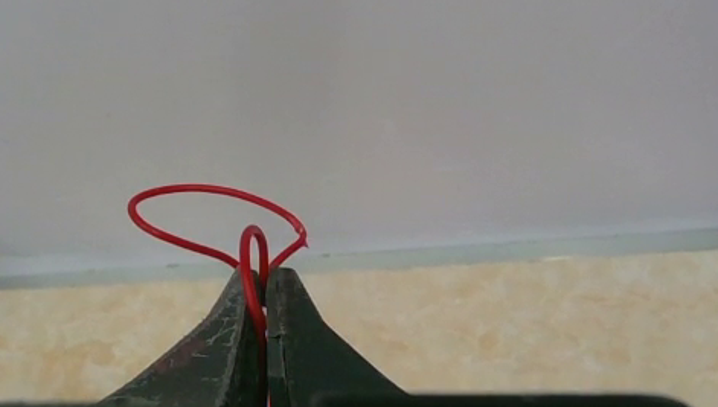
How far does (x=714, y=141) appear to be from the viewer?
56.3 cm

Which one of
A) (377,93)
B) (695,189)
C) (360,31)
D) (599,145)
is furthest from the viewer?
(695,189)

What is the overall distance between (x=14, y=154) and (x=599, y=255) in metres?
0.544

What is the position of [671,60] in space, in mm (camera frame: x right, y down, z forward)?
(226, -105, 504)

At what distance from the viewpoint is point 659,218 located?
0.635 m

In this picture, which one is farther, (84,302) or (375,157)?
(84,302)

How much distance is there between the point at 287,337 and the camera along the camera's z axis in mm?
99

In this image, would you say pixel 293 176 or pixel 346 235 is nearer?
pixel 293 176

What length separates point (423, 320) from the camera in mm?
598

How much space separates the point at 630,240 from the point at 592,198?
0.056 metres

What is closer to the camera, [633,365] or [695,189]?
[633,365]

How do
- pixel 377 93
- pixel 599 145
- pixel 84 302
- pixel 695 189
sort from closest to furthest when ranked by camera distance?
1. pixel 377 93
2. pixel 599 145
3. pixel 695 189
4. pixel 84 302

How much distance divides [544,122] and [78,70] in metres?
0.379

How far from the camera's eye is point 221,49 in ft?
1.616

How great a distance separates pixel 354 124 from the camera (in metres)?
0.549

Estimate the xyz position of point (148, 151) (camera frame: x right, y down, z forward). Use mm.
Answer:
(-190, -47, 575)

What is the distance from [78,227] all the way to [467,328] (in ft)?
1.312

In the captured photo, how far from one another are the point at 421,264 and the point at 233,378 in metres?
0.562

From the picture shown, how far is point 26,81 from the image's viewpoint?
0.516m

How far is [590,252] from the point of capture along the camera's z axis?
0.626 meters

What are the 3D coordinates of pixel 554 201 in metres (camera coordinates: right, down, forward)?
(0.175, -0.002, 0.620)

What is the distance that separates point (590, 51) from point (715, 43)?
0.085 meters

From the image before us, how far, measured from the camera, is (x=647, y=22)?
0.478 metres
